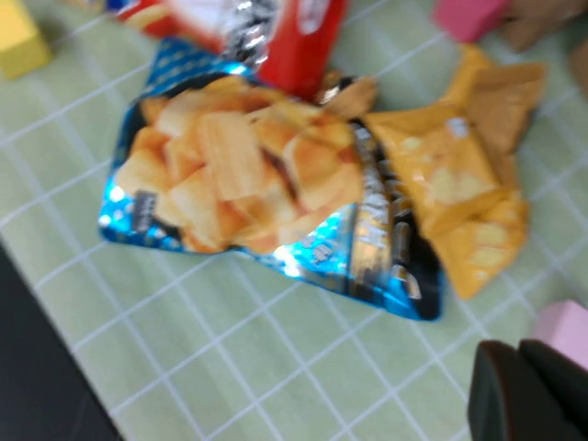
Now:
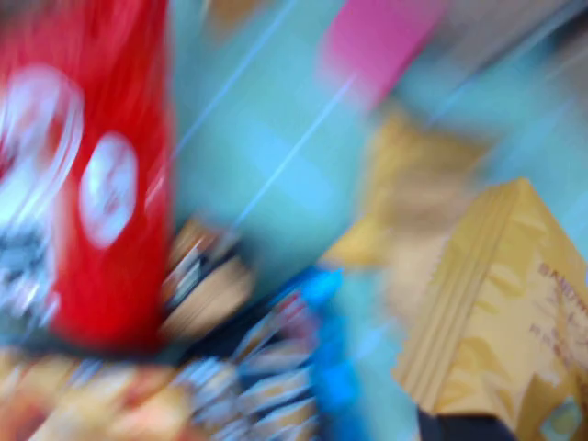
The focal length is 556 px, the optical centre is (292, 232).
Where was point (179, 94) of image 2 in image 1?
out of view
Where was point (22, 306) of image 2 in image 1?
[249, 48]
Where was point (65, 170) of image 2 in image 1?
out of view
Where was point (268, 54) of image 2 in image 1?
out of view
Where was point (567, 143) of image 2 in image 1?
out of view
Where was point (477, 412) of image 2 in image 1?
on the gripper
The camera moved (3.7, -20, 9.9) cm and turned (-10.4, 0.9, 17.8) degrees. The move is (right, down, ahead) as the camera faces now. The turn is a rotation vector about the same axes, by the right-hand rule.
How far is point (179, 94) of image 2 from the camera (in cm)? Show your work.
In image 1: out of view, so can't triangulate
Depth ≈ 30.4 cm
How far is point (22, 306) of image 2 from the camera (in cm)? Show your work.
In image 1: (249, 48)
Lens distortion: small
Corrected for the turn = (249, 48) rotated by (10.4, -0.9, -17.8) degrees = (162, -45)
Shift in y = -45 - 306 = -351 px
Pixels from centre = -45 - 232 = -277 px
Depth = (focal length * move down - pixels from centre * move ahead) / shift = (556 * (-20) - (-277) * 9.9) / (-351) = (-11120 - (-2742.3)) / (-351) = -8377.7 / (-351) = 23.9 cm
